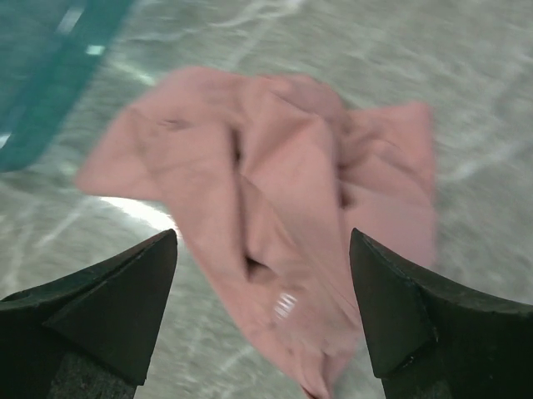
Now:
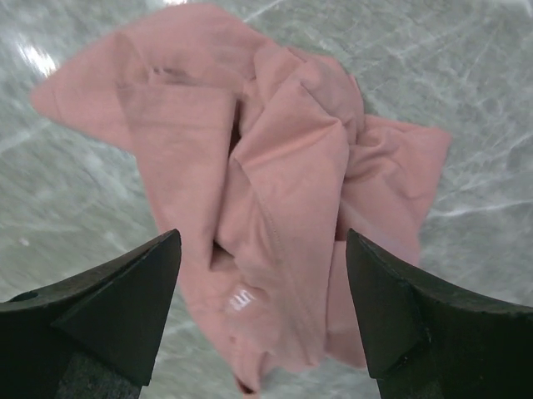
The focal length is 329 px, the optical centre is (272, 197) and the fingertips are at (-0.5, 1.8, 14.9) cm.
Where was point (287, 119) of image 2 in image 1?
[273, 126]
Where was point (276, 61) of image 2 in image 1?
[252, 87]
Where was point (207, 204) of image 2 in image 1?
[230, 222]
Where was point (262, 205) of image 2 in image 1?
[274, 204]
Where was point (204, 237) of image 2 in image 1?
[234, 253]
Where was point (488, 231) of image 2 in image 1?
[503, 180]
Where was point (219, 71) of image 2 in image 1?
[211, 111]
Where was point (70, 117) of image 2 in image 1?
[106, 187]
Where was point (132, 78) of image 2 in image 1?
[145, 138]
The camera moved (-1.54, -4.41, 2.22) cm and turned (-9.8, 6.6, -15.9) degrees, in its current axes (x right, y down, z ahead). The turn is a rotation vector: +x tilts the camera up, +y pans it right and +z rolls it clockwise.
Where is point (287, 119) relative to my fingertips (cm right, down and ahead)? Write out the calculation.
In image 1: (273, 126)
Lens distortion: small
Corrected for the turn = (273, 126) rotated by (9.8, -6.6, 15.9) degrees = (263, 62)
Parallax in y = 62 - 119 = -57 px
Pixels from centre = 62 - 197 = -135 px
Depth = (focal length * move down - pixels from centre * move ahead) / parallax = (329 * (-4.41) - (-135) * 2.22) / (-57) = (-1450.89 - (-299.7)) / (-57) = -1151.19 / (-57) = 20.2 cm
Right of the camera = (x - centre x) * depth / focal length = (287 - 272) * 20.2 / 329 = 0.9 cm
Down from the camera = (y - centre y) * depth / focal length = (119 - 197) * 20.2 / 329 = -4.8 cm
From the fingertips = (right, down, depth) - fingertips = (0.9, -4.8, 20.2) - (-0.5, 1.8, 14.9) = (1.4, -6.6, 5.3) cm
Between the fingers? no
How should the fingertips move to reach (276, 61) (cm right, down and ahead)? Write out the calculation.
In image 1: (252, 87)
Lens distortion: small
Corrected for the turn = (252, 87) rotated by (9.8, -6.6, 15.9) degrees = (253, 12)
Parallax in y = 12 - 61 = -49 px
Pixels from centre = 12 - 197 = -185 px
Depth = (focal length * move down - pixels from centre * move ahead) / parallax = (329 * (-4.41) - (-185) * 2.22) / (-49) = (-1450.89 - (-410.7)) / (-49) = -1040.19 / (-49) = 21.2 cm
Right of the camera = (x - centre x) * depth / focal length = (276 - 272) * 21.2 / 329 = 0.3 cm
Down from the camera = (y - centre y) * depth / focal length = (61 - 197) * 21.2 / 329 = -8.8 cm
From the fingertips = (right, down, depth) - fingertips = (0.3, -8.8, 21.2) - (-0.5, 1.8, 14.9) = (0.8, -10.6, 6.3) cm
Between the fingers? no
